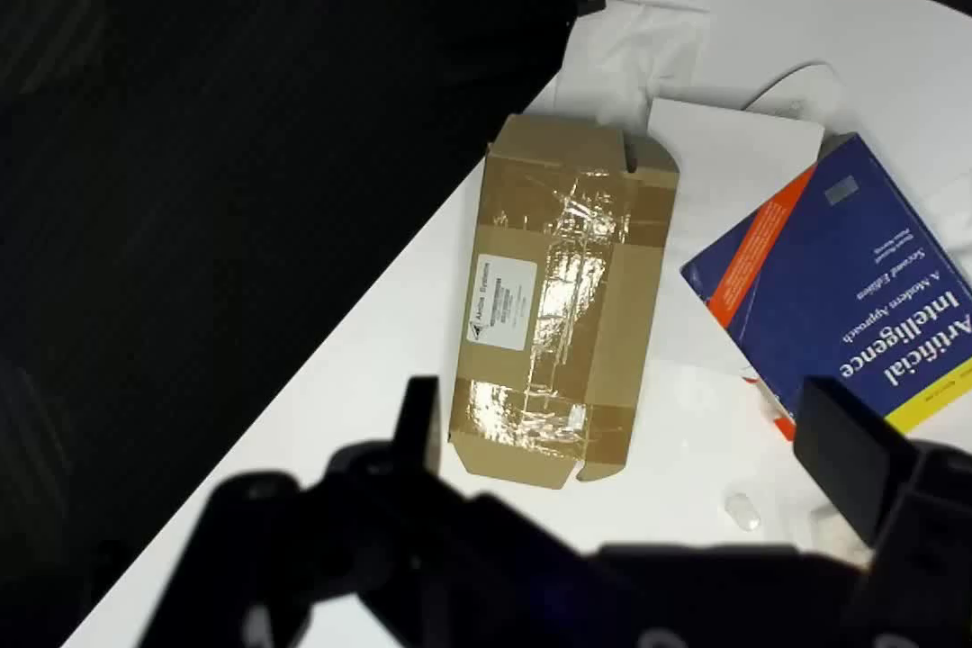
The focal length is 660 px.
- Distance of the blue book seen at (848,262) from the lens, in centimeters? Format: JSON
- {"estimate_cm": 54.4}
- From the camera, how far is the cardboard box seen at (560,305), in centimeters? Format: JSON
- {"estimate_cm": 52.6}
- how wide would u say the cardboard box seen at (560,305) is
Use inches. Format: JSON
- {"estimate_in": 5.9}
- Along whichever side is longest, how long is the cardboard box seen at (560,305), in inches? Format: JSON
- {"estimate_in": 12.2}
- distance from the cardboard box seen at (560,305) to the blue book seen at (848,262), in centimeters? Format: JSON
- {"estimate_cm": 24.2}
